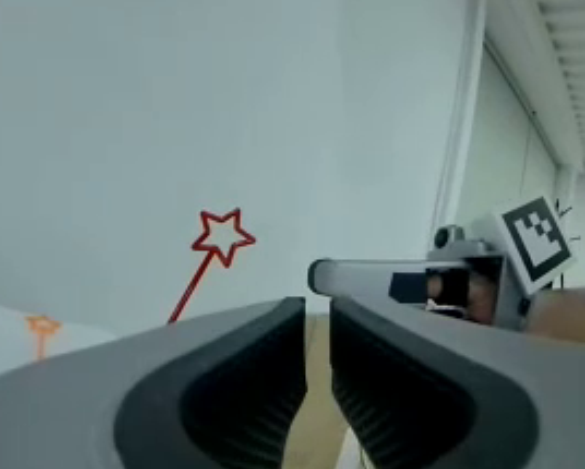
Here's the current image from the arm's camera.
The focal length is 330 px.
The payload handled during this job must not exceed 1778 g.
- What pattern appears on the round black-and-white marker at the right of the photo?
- The marker is square, not round.
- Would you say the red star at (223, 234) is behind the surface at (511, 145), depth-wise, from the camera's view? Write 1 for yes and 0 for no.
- 0
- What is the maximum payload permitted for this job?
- 1778 g.
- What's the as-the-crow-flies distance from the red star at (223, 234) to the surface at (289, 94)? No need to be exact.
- 34 cm.
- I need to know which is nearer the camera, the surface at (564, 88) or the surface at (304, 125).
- The surface at (304, 125).
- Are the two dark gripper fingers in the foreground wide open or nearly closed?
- The two dark fingers are nearly closed, with a narrow gap between their tips.
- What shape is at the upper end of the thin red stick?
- A red star outline.
